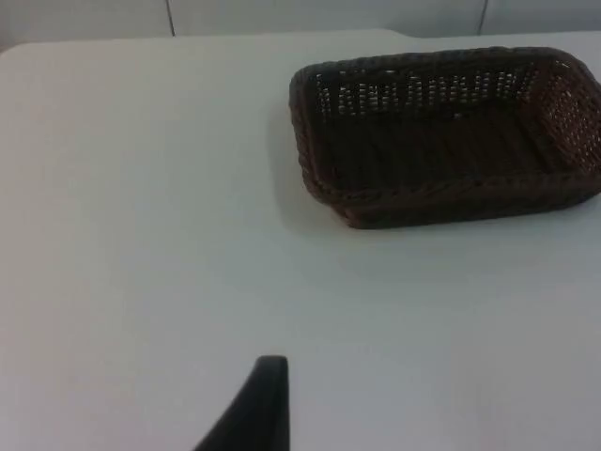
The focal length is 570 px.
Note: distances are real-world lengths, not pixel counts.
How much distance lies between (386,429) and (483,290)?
0.150m

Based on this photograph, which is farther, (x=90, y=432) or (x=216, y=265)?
(x=216, y=265)

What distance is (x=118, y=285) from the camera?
48.2cm

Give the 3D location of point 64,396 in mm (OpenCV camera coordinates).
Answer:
(-173, 115, 419)

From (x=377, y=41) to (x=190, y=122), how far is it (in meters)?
0.271

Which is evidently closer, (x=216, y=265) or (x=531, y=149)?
(x=216, y=265)

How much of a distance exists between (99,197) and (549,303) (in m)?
0.412

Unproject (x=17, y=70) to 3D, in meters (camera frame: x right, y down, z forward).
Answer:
(-0.339, -0.195, 0.687)

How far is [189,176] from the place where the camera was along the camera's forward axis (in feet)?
1.866

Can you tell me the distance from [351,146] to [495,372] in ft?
0.876

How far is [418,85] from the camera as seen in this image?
1.936ft

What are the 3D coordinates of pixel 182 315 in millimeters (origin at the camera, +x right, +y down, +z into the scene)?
(-98, 64, 463)

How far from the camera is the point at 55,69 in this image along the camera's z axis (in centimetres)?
68.9

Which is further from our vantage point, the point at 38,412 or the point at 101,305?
the point at 101,305

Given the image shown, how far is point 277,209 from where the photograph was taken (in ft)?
1.774

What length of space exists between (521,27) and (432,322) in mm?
507

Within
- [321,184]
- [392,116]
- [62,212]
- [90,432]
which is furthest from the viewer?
[392,116]

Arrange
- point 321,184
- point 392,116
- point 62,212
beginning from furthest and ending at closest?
1. point 392,116
2. point 62,212
3. point 321,184

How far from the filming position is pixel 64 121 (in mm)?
624

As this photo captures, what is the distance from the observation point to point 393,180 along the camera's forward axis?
21.90 inches

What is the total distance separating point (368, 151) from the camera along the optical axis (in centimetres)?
58.4

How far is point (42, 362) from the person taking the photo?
0.436m
